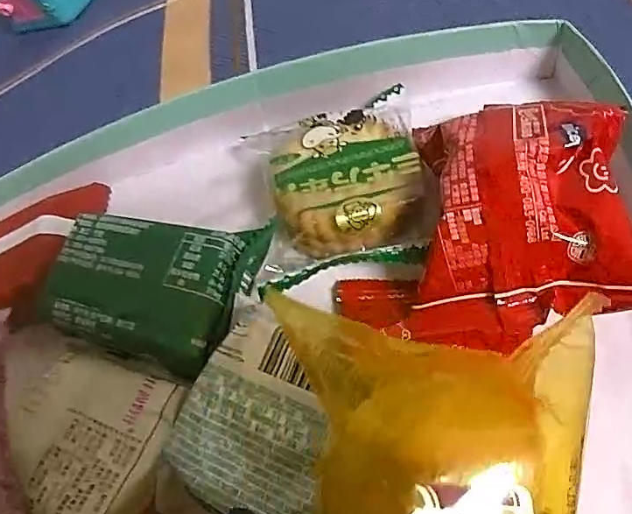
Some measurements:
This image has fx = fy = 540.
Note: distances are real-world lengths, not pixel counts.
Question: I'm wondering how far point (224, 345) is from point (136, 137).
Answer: approximately 11.1cm

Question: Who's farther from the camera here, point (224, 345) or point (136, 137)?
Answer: point (136, 137)

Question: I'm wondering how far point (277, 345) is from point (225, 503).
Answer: approximately 4.3cm

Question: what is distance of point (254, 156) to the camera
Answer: approximately 21.4cm

